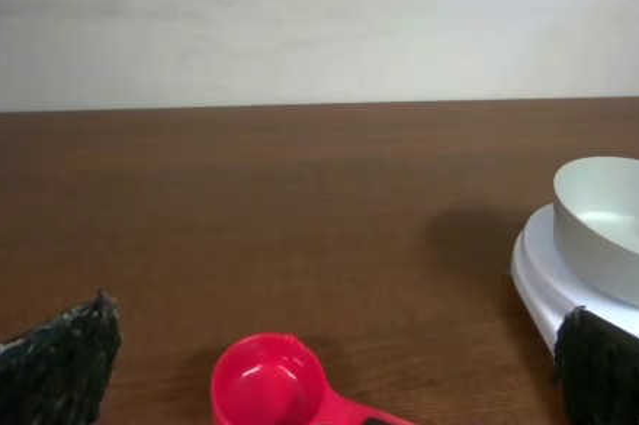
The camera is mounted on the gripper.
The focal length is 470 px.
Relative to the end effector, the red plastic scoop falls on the left.
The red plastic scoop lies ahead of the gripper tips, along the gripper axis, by 10.5 cm.
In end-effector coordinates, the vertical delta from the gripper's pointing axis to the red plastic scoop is 15.0 cm down.
